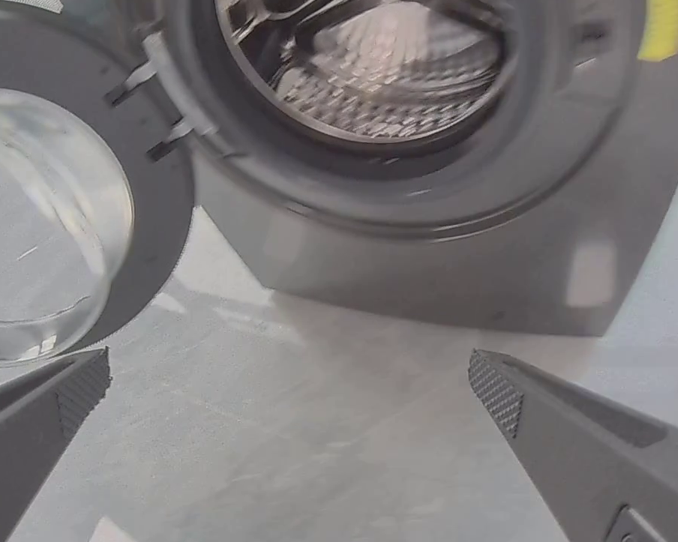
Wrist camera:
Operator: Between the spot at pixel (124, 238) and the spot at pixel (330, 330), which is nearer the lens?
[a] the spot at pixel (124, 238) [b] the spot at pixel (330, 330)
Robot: a
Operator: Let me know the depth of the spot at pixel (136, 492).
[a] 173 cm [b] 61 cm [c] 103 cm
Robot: b
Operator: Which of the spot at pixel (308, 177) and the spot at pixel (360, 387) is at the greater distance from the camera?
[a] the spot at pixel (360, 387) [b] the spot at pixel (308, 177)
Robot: a
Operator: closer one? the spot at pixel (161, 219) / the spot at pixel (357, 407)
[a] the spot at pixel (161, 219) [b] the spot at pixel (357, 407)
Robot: a
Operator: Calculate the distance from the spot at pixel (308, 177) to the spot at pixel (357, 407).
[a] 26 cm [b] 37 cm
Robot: b
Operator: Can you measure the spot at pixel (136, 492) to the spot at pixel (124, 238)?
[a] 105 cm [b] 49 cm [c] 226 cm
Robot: b
